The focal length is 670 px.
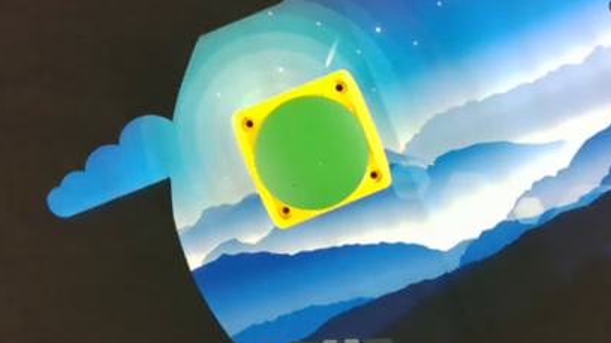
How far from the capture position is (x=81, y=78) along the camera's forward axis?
15.20 inches

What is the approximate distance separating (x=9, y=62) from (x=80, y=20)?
0.05m

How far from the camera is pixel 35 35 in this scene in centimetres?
38.6

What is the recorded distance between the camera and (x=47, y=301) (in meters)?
0.40

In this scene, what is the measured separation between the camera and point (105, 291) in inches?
15.50

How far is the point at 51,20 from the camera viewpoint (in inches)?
15.17

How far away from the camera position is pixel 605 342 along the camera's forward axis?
38.2 cm

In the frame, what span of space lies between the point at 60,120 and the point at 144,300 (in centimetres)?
11.1

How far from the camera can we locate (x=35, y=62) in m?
0.39

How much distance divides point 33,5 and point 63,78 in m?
0.04

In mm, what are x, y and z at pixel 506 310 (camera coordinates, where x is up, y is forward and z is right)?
(-80, 384, 116)

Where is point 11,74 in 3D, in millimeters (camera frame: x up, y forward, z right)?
(54, 389, -163)

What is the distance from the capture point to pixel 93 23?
384 millimetres

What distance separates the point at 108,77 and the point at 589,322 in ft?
1.01

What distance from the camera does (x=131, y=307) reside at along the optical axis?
1.292 ft

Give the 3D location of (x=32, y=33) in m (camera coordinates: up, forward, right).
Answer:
(0.076, 0.386, -0.151)
